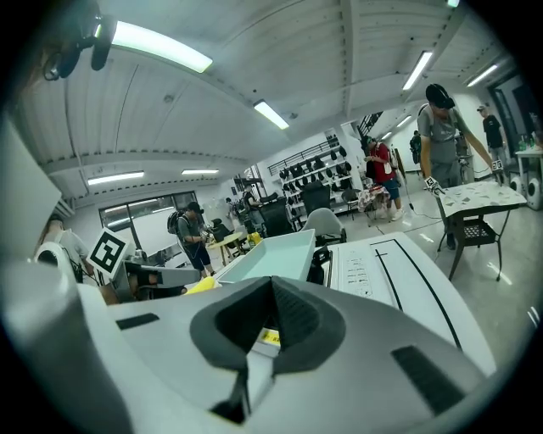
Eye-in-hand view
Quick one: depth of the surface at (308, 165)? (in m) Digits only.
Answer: 3.133
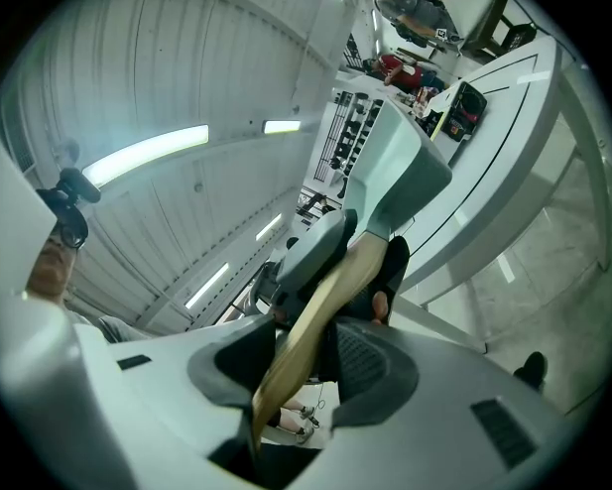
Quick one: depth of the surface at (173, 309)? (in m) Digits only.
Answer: 2.177
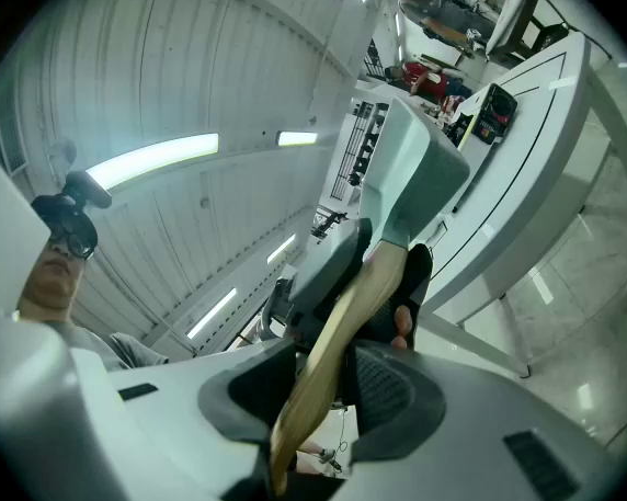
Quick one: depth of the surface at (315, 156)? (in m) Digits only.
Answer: 3.772
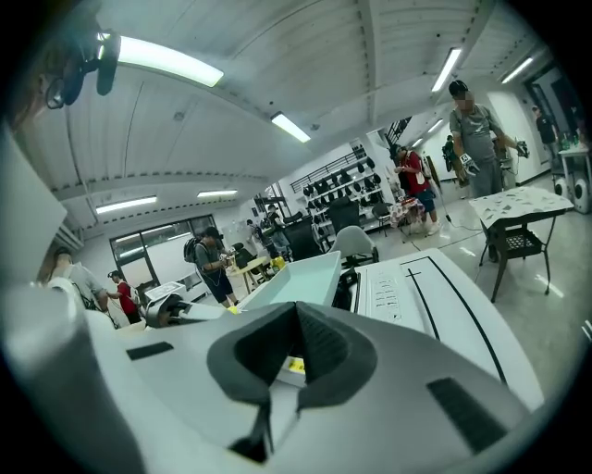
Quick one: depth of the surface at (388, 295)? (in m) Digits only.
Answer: 0.187
